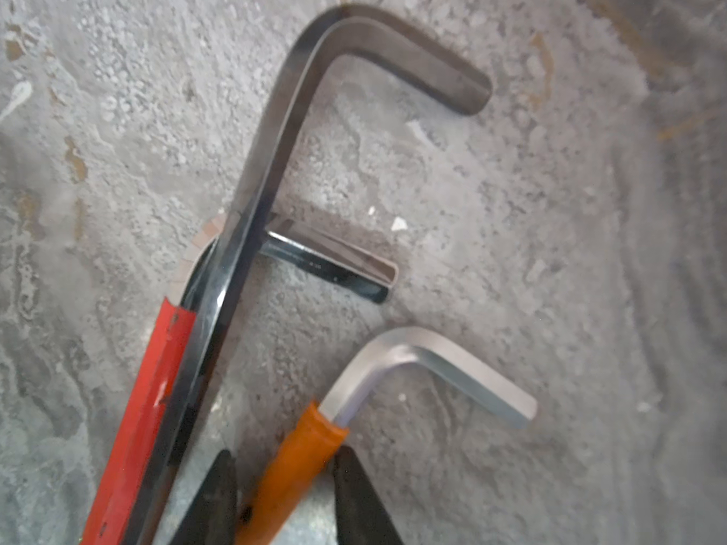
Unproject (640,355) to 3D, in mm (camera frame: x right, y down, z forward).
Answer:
(64, 18, 104)

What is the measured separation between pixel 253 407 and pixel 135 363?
3.5 centimetres

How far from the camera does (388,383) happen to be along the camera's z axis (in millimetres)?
99

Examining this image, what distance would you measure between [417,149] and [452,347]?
4.7 cm

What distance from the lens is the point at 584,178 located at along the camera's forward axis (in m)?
0.099

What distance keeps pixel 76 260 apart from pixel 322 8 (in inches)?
3.58

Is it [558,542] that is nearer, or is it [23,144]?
[23,144]

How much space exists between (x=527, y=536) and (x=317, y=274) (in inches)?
3.30

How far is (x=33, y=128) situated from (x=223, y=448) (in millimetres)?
100

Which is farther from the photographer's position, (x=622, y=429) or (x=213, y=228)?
(x=622, y=429)

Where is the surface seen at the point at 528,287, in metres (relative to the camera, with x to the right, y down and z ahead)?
(0.039, 0.003, 0.100)

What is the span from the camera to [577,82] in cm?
9.6

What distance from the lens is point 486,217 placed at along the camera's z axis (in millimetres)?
97

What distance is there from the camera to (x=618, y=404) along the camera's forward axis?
0.105 m

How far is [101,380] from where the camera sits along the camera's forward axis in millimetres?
90

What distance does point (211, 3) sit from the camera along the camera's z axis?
8.5cm

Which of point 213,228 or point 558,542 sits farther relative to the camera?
point 558,542

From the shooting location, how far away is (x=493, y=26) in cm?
9.3

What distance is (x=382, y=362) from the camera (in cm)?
9.3

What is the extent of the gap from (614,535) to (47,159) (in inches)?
6.91

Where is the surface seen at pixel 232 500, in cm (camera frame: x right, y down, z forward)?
(-2.7, 4.4, 7.0)
